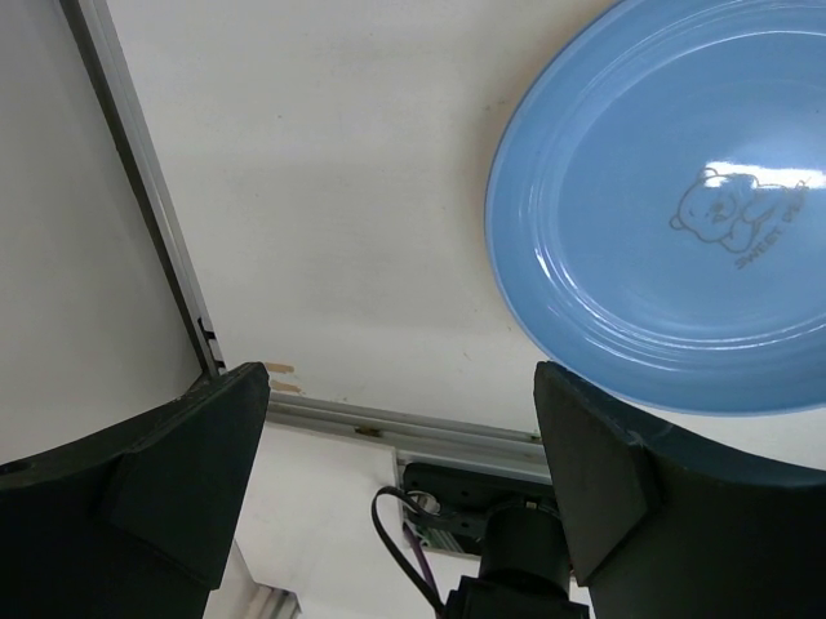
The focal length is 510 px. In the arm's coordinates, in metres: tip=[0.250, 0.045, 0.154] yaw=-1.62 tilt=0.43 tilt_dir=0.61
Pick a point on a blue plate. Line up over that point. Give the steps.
Blue plate: pixel (645, 194)
Where the gripper would land: (478, 211)
Error right in the picture ≈ 0.077 m
Error up in the picture ≈ 0.020 m
Picture right, in the arm's axes = (cos(yaw), sin(yaw)) = (cos(-1.62), sin(-1.62)) = (-0.049, -0.999)
Picture up, in the arm's axes = (-sin(yaw), cos(yaw)) = (0.999, -0.049)
Move = error right × picture right + error up × picture up = 0.077 × (-0.049, -0.999) + 0.020 × (0.999, -0.049) = (0.016, -0.078) m
New position = tip + move = (0.250, 0.045) + (0.016, -0.078) = (0.266, -0.033) m
Distance to move = √(0.016² + (-0.078)²) = 0.080 m
Lined up already (within 0.02 m)? 0.080 ≥ 0.02, so no
